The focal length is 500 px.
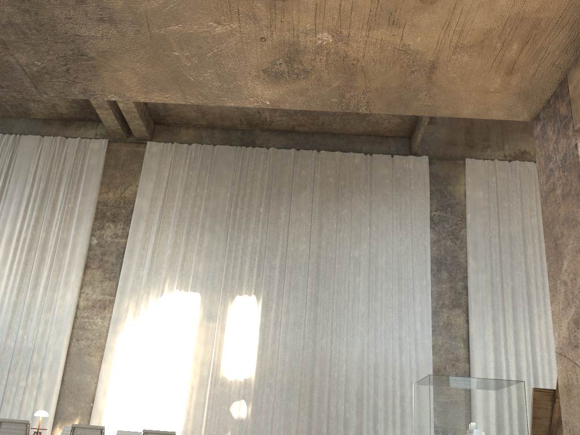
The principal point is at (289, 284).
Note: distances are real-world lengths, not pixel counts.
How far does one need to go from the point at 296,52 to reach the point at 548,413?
3569mm

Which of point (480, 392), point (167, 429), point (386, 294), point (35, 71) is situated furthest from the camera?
point (480, 392)

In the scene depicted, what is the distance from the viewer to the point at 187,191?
43.3 ft

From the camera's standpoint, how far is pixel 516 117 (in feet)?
14.6

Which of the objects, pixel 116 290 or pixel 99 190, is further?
pixel 99 190

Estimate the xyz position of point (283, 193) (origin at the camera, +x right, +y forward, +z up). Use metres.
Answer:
(-0.17, 13.12, 2.41)

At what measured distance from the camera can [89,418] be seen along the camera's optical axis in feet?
37.7

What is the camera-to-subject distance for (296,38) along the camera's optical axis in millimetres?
3773

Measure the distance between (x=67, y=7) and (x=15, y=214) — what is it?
1089cm

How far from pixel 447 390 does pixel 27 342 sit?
5035cm

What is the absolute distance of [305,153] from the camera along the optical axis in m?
13.5

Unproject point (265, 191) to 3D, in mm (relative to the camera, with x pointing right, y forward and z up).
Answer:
(-648, 13091, 2463)

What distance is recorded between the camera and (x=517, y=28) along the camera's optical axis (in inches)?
139

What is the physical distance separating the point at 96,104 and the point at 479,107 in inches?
429

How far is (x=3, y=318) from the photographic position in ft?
39.8

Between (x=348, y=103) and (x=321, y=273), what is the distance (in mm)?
8045

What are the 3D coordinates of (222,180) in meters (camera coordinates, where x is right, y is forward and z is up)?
(-1.79, 13.27, 2.78)

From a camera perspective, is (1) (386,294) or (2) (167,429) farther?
(1) (386,294)

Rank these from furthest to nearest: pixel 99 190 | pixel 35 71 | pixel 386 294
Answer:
1. pixel 99 190
2. pixel 386 294
3. pixel 35 71

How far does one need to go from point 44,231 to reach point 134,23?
10.4 m

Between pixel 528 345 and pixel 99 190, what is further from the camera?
pixel 99 190

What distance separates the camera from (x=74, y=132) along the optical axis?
46.0 feet

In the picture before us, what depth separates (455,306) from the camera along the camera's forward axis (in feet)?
40.0
